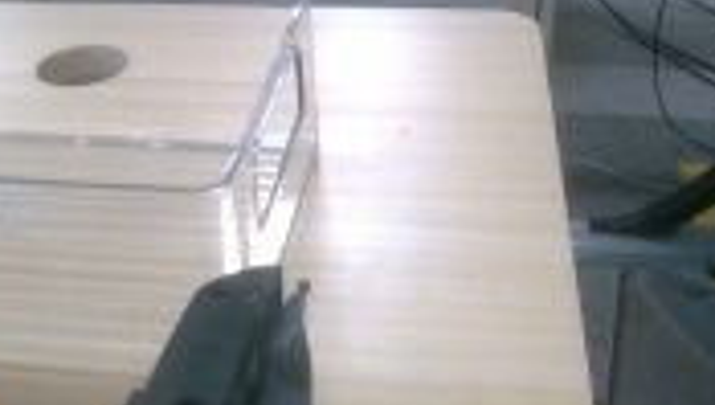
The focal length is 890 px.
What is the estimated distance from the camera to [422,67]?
489mm

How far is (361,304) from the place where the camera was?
0.332m

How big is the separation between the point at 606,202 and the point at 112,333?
4.173 feet

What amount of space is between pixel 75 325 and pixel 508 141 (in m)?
0.215

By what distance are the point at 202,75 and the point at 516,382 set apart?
265 mm

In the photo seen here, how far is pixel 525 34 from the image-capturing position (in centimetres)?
52.0

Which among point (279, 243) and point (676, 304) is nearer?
point (676, 304)

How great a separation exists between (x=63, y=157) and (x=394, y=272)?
176 millimetres

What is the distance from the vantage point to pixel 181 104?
46.1 cm

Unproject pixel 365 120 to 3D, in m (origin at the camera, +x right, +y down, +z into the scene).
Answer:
(0.004, -0.040, 0.444)

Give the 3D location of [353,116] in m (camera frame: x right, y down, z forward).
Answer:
(-0.002, -0.042, 0.447)

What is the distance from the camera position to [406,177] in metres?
0.401

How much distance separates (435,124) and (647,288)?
0.350 m

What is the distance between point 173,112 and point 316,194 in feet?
0.343

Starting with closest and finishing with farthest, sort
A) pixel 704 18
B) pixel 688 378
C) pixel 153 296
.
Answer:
pixel 688 378
pixel 153 296
pixel 704 18

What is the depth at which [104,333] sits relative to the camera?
1.054 ft

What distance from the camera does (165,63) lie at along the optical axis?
49.8 centimetres

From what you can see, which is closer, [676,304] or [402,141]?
[676,304]

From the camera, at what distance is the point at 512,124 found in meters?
0.437

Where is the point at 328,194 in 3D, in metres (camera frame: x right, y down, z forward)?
(-0.012, -0.003, 0.392)

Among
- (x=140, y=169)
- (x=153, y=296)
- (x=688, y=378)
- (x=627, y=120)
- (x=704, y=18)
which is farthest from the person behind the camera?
(x=704, y=18)

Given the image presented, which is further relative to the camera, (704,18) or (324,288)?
(704,18)

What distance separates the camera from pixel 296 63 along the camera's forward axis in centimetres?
35.8
